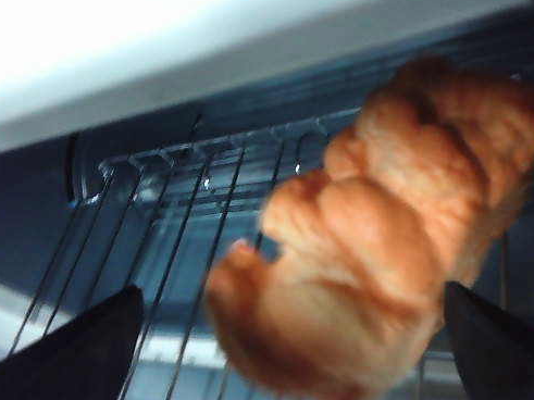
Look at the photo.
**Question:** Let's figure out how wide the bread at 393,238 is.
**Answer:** about 4.4 centimetres

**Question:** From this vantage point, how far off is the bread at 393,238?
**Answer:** about 11.3 centimetres

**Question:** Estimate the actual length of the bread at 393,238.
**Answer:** about 10.2 centimetres

